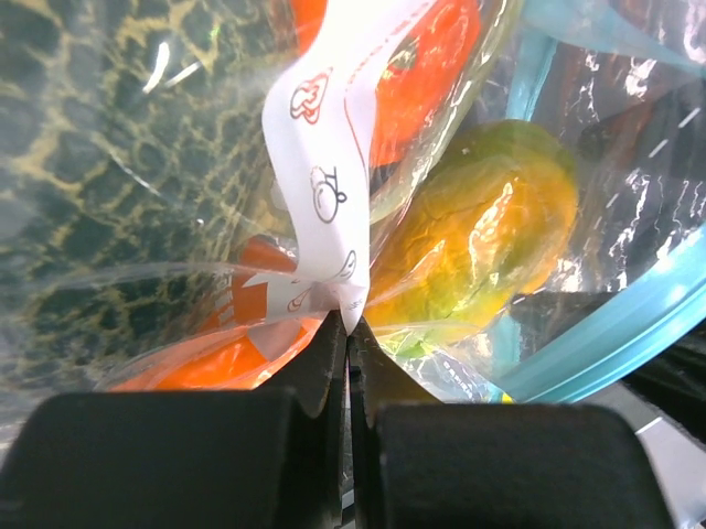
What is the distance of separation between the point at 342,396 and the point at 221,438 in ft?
0.16

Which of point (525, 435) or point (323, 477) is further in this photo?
point (323, 477)

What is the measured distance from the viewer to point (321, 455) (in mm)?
49

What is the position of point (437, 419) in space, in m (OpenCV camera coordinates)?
(0.006, 0.012, 0.033)

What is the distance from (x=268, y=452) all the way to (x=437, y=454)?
0.01m

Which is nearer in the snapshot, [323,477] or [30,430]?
[30,430]

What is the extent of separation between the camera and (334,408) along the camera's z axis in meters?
0.07

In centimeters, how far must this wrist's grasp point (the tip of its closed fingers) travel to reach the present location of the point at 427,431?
11.7

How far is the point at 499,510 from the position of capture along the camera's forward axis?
0.03m

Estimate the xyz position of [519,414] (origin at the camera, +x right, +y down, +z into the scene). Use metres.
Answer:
(0.013, 0.011, 0.033)

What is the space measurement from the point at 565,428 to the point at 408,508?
1.3 cm

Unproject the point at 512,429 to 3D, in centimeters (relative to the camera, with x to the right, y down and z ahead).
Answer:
(1.2, 1.2, 3.2)

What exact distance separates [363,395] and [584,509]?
0.172 ft

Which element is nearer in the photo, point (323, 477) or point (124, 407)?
point (124, 407)

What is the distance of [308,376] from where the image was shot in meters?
0.09

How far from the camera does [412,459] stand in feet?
0.10

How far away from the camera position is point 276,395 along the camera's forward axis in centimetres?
3.4

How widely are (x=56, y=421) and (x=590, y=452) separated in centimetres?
4.0

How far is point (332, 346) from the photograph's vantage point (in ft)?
0.35

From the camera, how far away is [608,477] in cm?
3.0

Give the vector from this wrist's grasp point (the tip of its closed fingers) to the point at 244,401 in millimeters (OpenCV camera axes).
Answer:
(-7, -9, -115)

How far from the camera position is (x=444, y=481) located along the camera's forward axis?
0.03 metres

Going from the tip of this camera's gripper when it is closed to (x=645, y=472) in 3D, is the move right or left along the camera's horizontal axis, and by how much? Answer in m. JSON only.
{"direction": "right", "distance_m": 0.023}
